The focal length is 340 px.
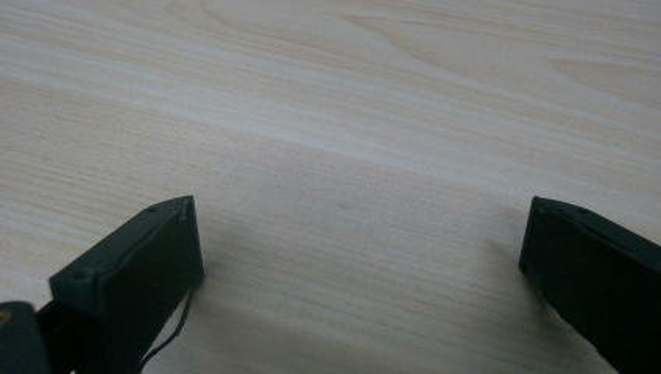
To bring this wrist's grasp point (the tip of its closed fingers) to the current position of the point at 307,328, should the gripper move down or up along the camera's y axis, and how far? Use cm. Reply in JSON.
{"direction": "down", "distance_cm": 3.2}

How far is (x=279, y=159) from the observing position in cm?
11.5

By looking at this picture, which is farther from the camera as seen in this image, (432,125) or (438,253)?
(432,125)

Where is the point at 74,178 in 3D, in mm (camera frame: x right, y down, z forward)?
(-86, -3, 112)

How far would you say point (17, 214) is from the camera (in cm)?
10.7

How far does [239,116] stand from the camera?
12.3 cm

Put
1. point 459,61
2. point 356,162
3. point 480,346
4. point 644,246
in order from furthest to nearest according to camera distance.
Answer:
point 459,61, point 356,162, point 480,346, point 644,246

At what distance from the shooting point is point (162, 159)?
0.115m

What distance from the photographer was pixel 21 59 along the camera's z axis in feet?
0.449

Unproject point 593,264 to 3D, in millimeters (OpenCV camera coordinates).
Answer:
(52, 15, 66)

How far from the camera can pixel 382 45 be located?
13.9 cm

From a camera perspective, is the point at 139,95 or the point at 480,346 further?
the point at 139,95

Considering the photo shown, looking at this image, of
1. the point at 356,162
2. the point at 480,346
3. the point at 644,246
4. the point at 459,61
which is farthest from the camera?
the point at 459,61

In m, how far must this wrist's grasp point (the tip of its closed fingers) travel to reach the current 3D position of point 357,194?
0.005

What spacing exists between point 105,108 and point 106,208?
42 mm

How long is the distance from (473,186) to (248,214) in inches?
2.87

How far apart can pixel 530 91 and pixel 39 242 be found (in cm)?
17.5

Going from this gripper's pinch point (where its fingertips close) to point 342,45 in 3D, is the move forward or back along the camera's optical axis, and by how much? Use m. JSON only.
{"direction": "forward", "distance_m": 0.027}

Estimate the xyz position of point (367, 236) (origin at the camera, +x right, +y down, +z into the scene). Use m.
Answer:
(0.011, 0.015, 0.103)

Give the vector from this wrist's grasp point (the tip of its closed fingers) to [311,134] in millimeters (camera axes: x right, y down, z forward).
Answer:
(-15, -25, 7)

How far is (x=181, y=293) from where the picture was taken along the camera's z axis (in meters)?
0.075

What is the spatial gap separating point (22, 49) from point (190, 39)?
0.069 m

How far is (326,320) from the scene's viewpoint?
0.304ft

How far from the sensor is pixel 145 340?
6.4 centimetres

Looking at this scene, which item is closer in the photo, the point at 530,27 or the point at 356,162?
the point at 356,162

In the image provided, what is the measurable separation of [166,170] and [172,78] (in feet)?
0.137

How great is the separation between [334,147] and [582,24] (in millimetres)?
124
